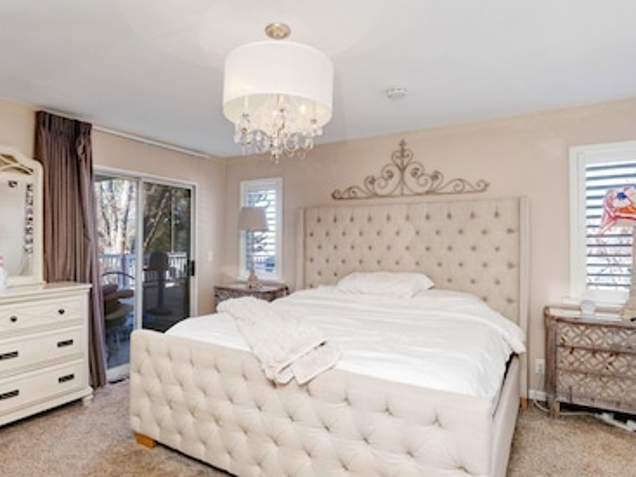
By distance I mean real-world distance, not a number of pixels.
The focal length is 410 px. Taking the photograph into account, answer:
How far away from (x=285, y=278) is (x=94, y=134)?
2464 mm

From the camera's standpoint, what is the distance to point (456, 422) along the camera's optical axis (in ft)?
5.28

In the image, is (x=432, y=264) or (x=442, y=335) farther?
(x=432, y=264)

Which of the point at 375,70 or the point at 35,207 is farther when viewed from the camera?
the point at 35,207

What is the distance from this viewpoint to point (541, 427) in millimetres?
3035

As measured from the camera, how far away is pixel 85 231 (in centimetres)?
347

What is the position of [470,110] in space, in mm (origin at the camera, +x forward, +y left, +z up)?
(3474, -1219, 1049)

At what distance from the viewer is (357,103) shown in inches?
127

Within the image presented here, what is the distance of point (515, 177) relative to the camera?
12.0 feet

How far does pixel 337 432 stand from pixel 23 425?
237 cm

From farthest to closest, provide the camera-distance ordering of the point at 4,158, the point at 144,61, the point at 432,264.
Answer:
1. the point at 432,264
2. the point at 4,158
3. the point at 144,61

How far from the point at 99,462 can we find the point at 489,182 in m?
3.64

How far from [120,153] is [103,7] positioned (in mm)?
2255

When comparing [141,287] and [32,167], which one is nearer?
[32,167]

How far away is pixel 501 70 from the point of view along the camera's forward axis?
2690 millimetres

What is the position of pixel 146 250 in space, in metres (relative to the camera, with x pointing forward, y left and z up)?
(4.22, 1.88, -0.13)

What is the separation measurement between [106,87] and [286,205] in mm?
2313

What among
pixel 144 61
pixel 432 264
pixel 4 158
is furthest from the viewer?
pixel 432 264

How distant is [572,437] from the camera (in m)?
2.88

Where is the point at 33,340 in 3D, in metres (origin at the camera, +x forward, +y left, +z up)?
(2.73, 2.06, -0.74)

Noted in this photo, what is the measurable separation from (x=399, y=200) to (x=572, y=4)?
7.37 feet

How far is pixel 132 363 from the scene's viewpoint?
2.49 metres

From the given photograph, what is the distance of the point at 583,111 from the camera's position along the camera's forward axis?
343cm
